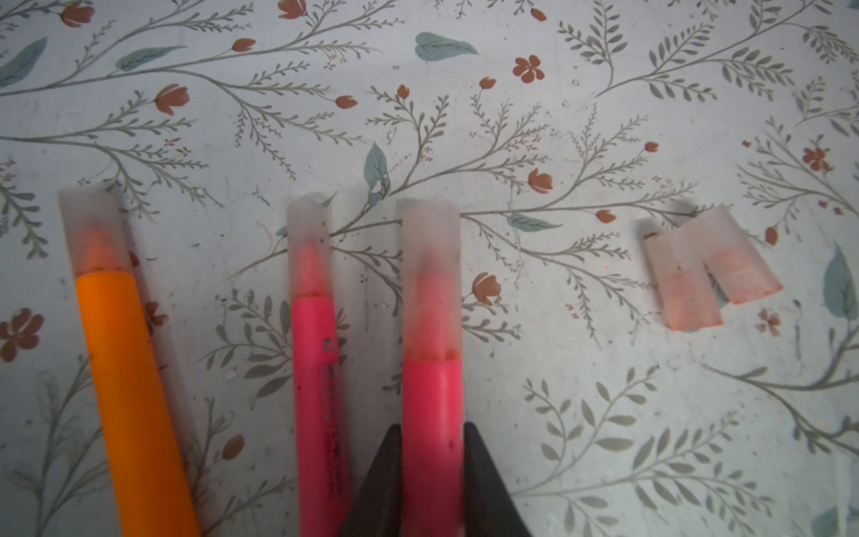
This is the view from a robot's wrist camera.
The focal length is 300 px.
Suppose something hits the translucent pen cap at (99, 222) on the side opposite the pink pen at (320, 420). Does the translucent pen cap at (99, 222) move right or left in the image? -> right
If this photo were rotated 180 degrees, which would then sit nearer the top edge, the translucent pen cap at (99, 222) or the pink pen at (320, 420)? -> the pink pen
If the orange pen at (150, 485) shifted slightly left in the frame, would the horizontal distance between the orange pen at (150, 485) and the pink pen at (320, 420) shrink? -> no
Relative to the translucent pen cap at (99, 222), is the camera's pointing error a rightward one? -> yes
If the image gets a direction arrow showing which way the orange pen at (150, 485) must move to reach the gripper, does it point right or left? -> right
